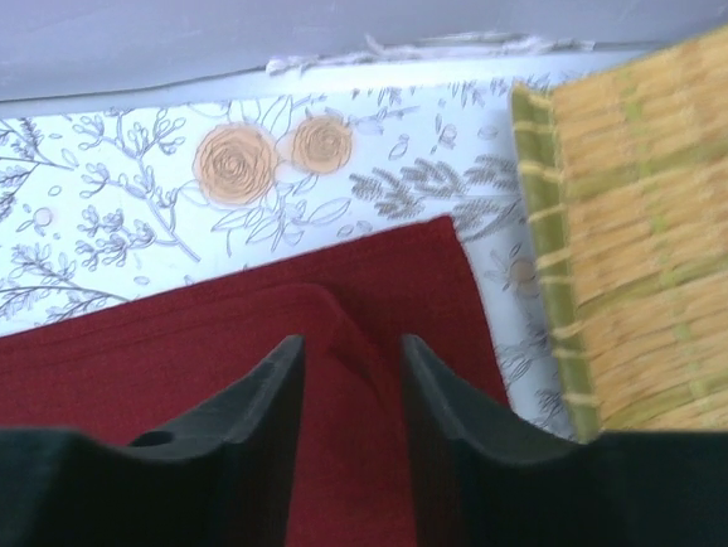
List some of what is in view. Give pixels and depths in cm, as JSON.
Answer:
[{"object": "red cloth", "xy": [142, 353], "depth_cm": 22.2}]

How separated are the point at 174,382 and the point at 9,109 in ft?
0.513

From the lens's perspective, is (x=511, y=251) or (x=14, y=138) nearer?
(x=511, y=251)

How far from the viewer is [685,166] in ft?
0.623

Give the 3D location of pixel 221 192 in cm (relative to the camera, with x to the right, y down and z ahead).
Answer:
(-6.5, -3.7, 22.5)

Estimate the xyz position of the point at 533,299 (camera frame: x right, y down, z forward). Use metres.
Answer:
(0.072, 0.011, 0.210)

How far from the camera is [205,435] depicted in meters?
0.074

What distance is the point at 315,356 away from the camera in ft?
0.706

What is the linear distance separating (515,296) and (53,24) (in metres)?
0.220

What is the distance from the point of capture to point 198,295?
0.727 ft

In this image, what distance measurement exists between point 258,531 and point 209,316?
0.491 ft

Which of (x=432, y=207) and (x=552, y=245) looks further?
(x=432, y=207)

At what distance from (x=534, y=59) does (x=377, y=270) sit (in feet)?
0.380

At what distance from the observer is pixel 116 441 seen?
0.220 metres

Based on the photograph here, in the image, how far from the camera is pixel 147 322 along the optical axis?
0.223 m

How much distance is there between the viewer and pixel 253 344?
0.218m

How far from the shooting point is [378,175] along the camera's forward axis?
21.9 cm

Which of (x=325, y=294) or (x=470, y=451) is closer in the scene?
(x=470, y=451)
